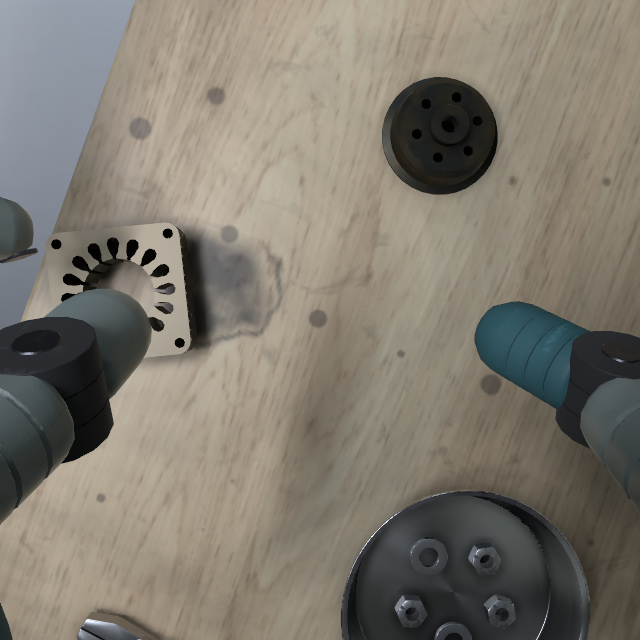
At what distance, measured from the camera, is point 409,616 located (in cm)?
38.0

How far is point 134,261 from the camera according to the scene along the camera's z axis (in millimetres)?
360

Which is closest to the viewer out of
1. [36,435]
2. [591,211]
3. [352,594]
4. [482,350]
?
[36,435]

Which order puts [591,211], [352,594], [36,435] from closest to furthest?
1. [36,435]
2. [352,594]
3. [591,211]

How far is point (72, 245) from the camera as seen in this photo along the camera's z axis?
358mm

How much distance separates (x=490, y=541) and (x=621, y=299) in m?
0.181

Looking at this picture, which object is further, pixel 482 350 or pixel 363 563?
pixel 363 563

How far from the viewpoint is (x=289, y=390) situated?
390 mm

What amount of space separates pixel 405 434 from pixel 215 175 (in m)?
0.209

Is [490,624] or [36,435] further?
[490,624]

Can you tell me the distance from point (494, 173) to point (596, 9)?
0.128 meters

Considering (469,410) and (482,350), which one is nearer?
(482,350)

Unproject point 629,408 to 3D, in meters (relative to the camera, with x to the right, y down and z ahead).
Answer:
(0.077, 0.022, 0.149)

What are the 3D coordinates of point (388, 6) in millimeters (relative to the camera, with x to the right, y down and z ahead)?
(44, -203, 388)

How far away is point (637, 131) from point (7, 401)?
408mm

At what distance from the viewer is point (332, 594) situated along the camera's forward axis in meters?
0.394

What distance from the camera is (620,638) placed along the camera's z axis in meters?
0.403

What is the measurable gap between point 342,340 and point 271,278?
0.061m

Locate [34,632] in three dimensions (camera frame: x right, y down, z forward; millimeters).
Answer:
(-184, 201, 385)

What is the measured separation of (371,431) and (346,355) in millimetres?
53

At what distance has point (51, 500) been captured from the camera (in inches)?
15.13

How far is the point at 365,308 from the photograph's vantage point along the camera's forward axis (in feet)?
1.283

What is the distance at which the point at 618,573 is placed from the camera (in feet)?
1.320
